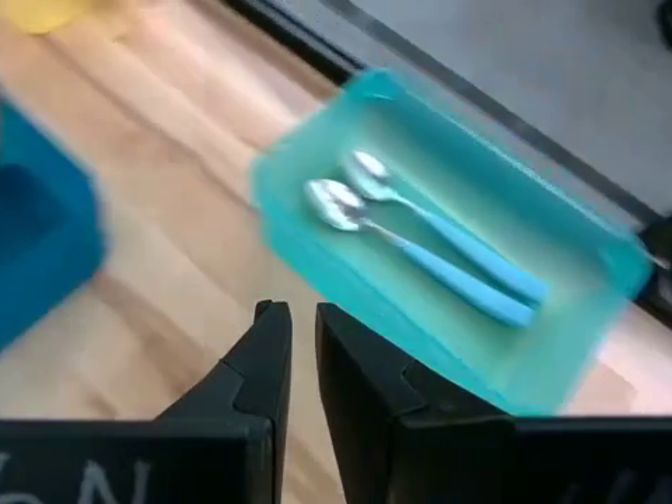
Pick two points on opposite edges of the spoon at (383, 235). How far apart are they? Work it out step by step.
Actual span ~ 15.5 cm
Edges: (307, 185), (519, 325)
Span in the image = sqrt((519 - 307)**2 + (325 - 185)**2) = 254 px
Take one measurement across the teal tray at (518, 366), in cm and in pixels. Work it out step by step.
Actual span ~ 18.8 cm
Edges: (284, 137), (597, 344)
Span in the image = sqrt((597 - 284)**2 + (344 - 137)**2) = 375 px
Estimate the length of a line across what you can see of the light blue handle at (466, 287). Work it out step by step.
Actual span ~ 8.3 cm
Edges: (405, 253), (530, 322)
Span in the image = sqrt((530 - 405)**2 + (322 - 253)**2) = 143 px
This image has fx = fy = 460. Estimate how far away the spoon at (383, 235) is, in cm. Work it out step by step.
Depth = focal length * actual span / span in the image = 460 * 15.5 / 254 = 28.1 cm
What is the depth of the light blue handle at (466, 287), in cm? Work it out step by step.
Depth = focal length * actual span / span in the image = 460 * 8.3 / 143 = 26.7 cm
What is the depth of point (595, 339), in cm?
21.4
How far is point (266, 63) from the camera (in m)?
0.367
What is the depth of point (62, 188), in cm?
27.9
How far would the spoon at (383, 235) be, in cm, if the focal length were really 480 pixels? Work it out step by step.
Depth = focal length * actual span / span in the image = 480 * 15.5 / 254 = 29.3 cm
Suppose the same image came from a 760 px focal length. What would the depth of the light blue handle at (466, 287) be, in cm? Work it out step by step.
Depth = focal length * actual span / span in the image = 760 * 8.3 / 143 = 44.1 cm
